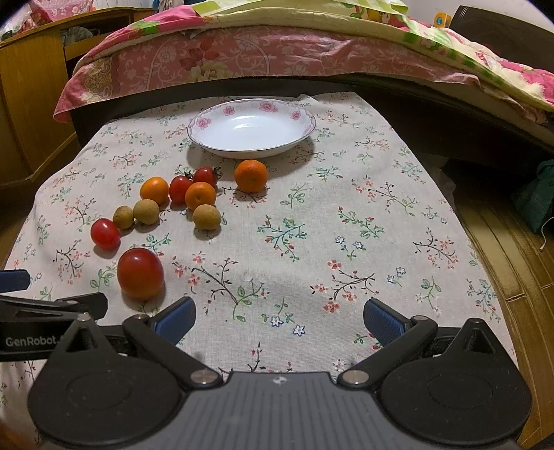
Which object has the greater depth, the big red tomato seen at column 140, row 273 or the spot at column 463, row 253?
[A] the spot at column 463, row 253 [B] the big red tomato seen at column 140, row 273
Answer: A
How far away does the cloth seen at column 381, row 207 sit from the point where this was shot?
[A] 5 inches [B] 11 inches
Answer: B
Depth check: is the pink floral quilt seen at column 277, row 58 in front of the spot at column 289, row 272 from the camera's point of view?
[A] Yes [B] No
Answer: B
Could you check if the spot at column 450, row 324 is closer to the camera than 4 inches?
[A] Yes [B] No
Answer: B
